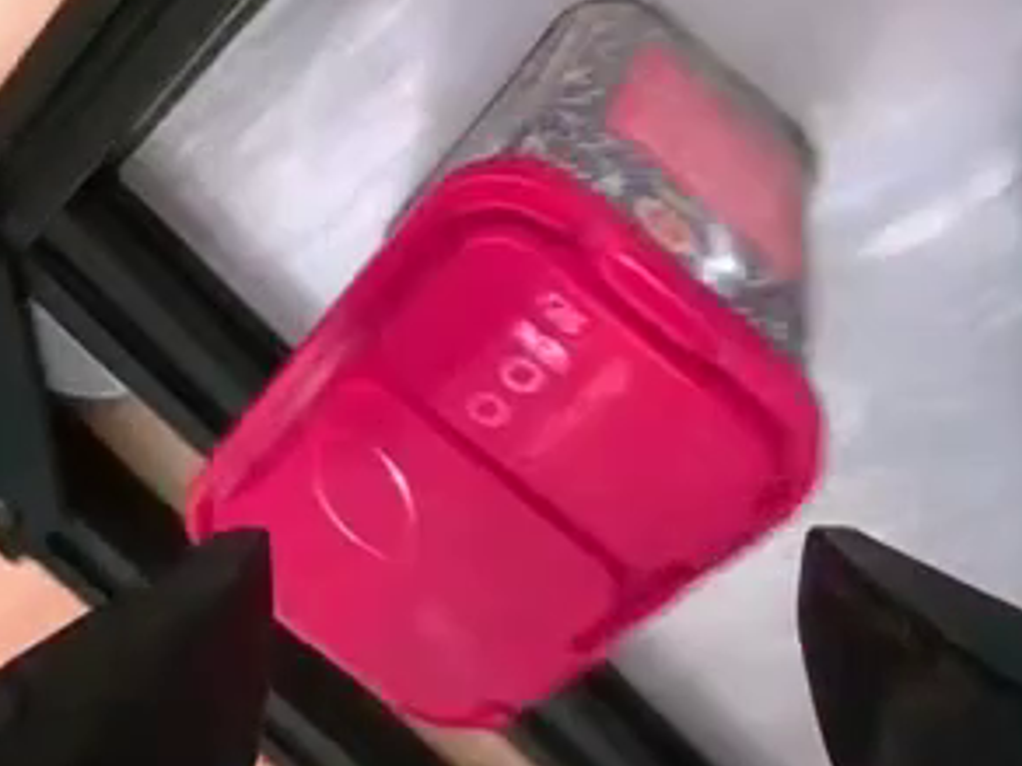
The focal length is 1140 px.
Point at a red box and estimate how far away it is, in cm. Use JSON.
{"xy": [523, 431], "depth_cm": 10.7}
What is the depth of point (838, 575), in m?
0.096
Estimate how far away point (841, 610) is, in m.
0.096
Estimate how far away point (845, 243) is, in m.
0.176
